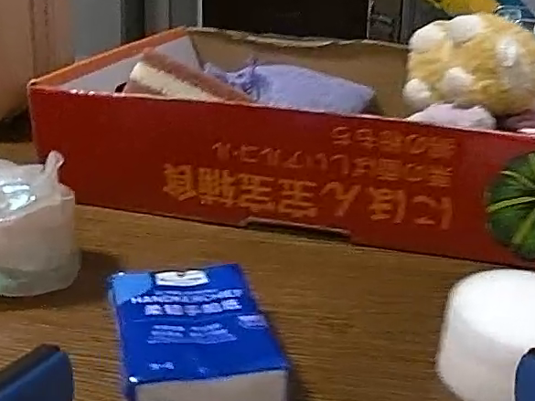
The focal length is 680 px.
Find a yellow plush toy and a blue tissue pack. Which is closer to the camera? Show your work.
Yellow plush toy: at (477, 70), depth ≈ 33.8 cm
Blue tissue pack: at (199, 347), depth ≈ 22.1 cm
Compare the depths: 22.1 < 33.8
Closer to the camera: blue tissue pack
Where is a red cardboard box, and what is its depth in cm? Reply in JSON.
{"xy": [340, 186], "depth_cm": 34.1}
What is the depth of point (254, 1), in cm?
473.9
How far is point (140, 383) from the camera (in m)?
0.201
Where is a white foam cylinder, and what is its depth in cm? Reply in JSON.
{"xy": [516, 332], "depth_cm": 22.5}
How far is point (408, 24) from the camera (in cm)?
295.8
